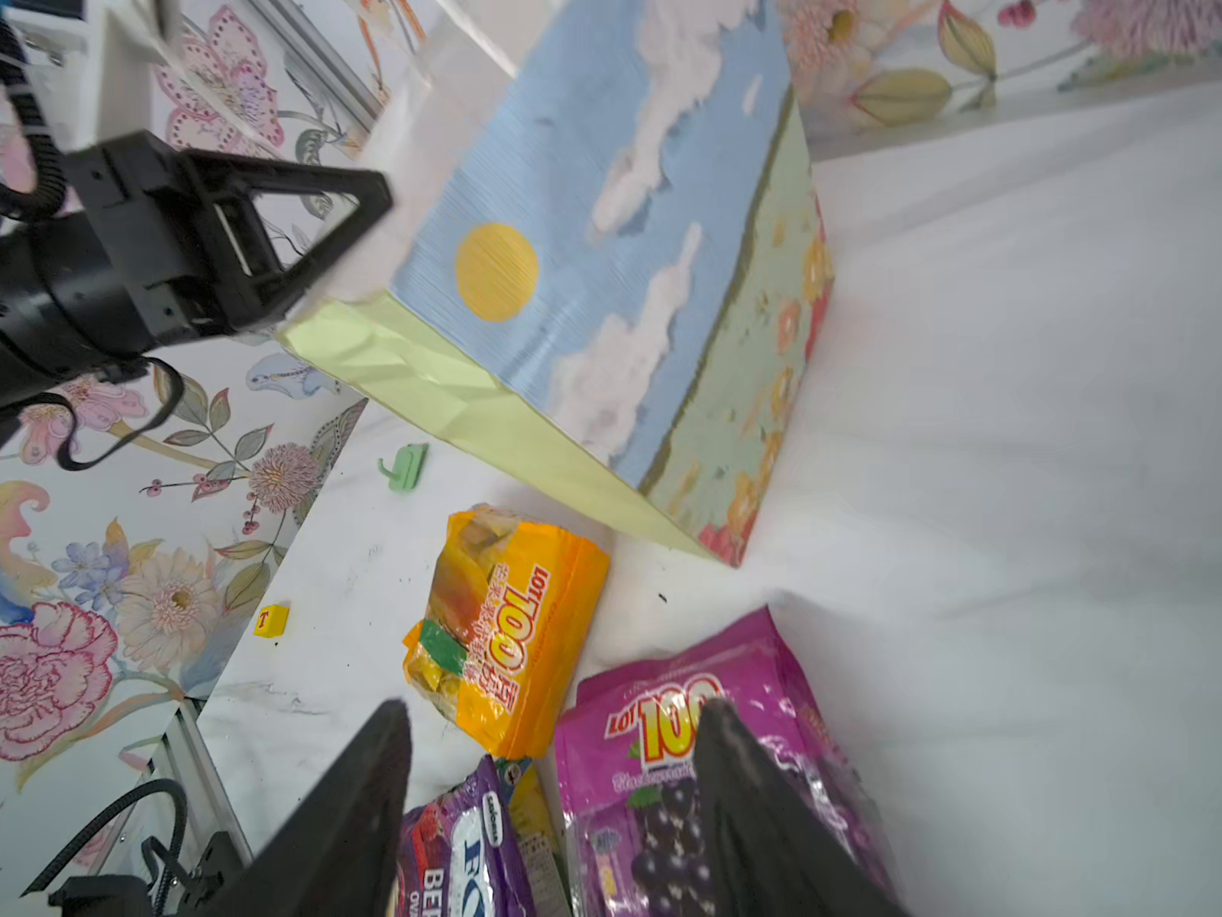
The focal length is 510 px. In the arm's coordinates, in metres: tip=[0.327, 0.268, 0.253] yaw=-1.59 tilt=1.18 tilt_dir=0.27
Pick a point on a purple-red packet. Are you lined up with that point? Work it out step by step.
Purple-red packet: at (625, 737)
Spot straight below the gripper: (815, 787)
Error right in the image ≈ -0.073 m
Error up in the image ≈ 0.022 m
Image right, in the arm's axes = (cos(yaw), sin(yaw)) = (cos(-1.59), sin(-1.59)) = (-0.019, -1.000)
Image up, in the arm's axes = (-sin(yaw), cos(yaw)) = (1.000, -0.019)
Move = error right × image right + error up × image up = -0.073 × (-0.019, -1.000) + 0.022 × (1.000, -0.019) = (0.023, 0.073) m
Goal = tip + move = (0.327, 0.268) + (0.023, 0.073) = (0.350, 0.341) m
Length of the move = √(0.023² + 0.073²) = 0.077 m
Lined up (within 0.02 m)? 0.077 ≥ 0.02, so no
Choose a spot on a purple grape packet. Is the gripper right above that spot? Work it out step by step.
Purple grape packet: at (462, 870)
Spot straight below the gripper: (815, 787)
Error right in the image ≈ -0.181 m
Error up in the image ≈ -0.031 m
Image right, in the arm's axes = (cos(yaw), sin(yaw)) = (cos(-1.59), sin(-1.59)) = (-0.019, -1.000)
Image up, in the arm's axes = (-sin(yaw), cos(yaw)) = (1.000, -0.019)
Move = error right × image right + error up × image up = -0.181 × (-0.019, -1.000) + (-0.031) × (1.000, -0.019) = (-0.028, 0.182) m
Goal = tip + move = (0.327, 0.268) + (-0.028, 0.182) = (0.299, 0.450) m
Length of the move = √((-0.028)² + 0.182²) = 0.184 m
Lined up (within 0.02 m)? 0.184 ≥ 0.02, so no
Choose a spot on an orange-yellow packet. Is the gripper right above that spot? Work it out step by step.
Orange-yellow packet: at (498, 638)
Spot straight below the gripper: (815, 787)
Error right in the image ≈ -0.151 m
Error up in the image ≈ 0.077 m
Image right, in the arm's axes = (cos(yaw), sin(yaw)) = (cos(-1.59), sin(-1.59)) = (-0.019, -1.000)
Image up, in the arm's axes = (-sin(yaw), cos(yaw)) = (1.000, -0.019)
Move = error right × image right + error up × image up = -0.151 × (-0.019, -1.000) + 0.077 × (1.000, -0.019) = (0.080, 0.150) m
Goal = tip + move = (0.327, 0.268) + (0.080, 0.150) = (0.407, 0.418) m
Length of the move = √(0.080² + 0.150²) = 0.170 m
Lined up (within 0.02 m)? 0.170 ≥ 0.02, so no
